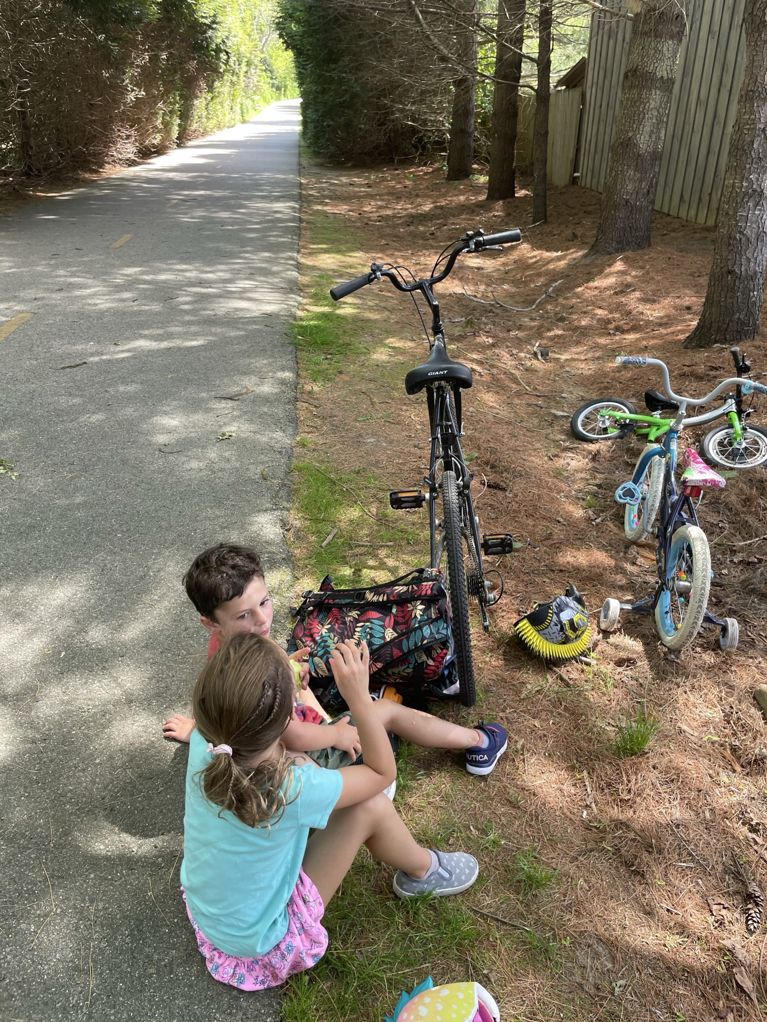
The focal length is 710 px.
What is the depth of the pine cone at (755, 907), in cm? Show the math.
Edge pixels: (756, 882), (751, 933)
Real size ≈ 16.1 cm
Size in the image = √((756 - 751)² + (933 - 882)²) = 51 px
Distance = focal length · real size / size in the image = 710 · 16.1 / 51 = 224.1 cm
